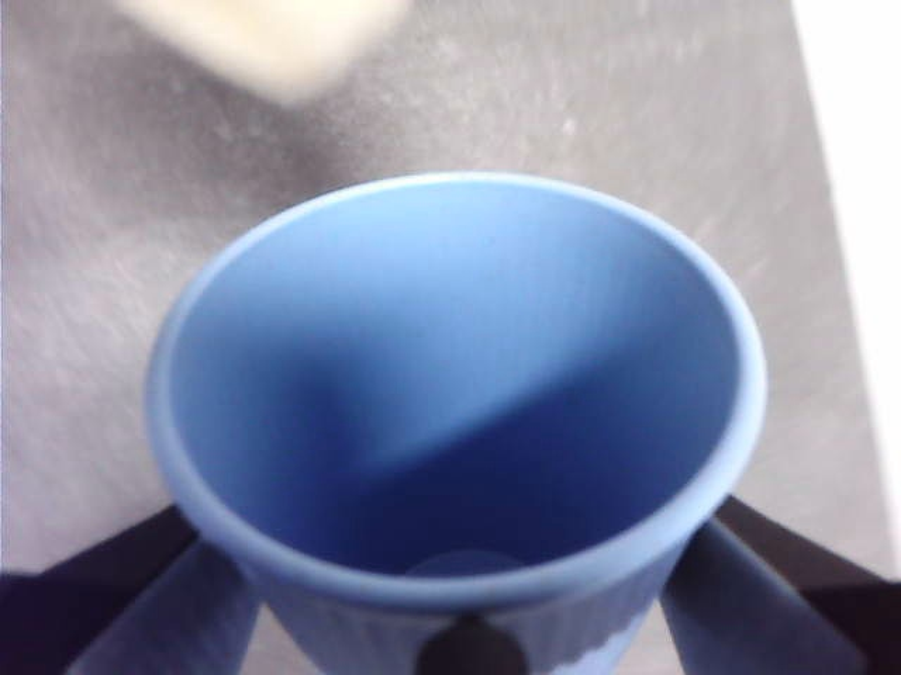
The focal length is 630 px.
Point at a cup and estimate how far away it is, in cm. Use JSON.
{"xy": [451, 395], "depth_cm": 13.4}
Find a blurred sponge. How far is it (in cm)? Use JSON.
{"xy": [269, 34], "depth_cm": 22.6}
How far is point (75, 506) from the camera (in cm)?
18.1
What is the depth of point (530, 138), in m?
0.323
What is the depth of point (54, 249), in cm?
17.9
